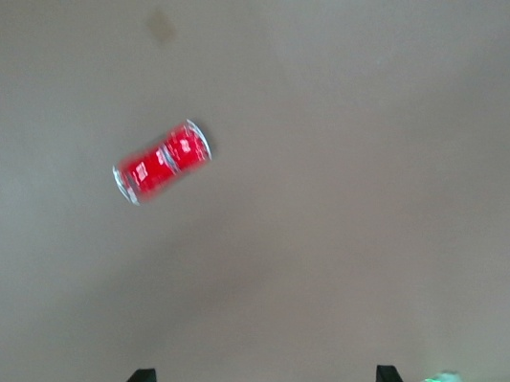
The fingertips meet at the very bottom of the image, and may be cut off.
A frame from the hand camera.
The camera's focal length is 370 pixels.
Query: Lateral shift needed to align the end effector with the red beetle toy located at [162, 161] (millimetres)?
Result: Measured sideways from the fingers, the position of the red beetle toy located at [162, 161] is 144 mm left.
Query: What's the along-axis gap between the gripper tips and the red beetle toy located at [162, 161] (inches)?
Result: In the pointing direction, the distance still to close between the jaws and the red beetle toy located at [162, 161] is 11.2 in.
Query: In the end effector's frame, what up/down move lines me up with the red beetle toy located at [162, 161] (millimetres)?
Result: The TCP, moving up or down in the tool frame to center on the red beetle toy located at [162, 161], needs to go 124 mm up.
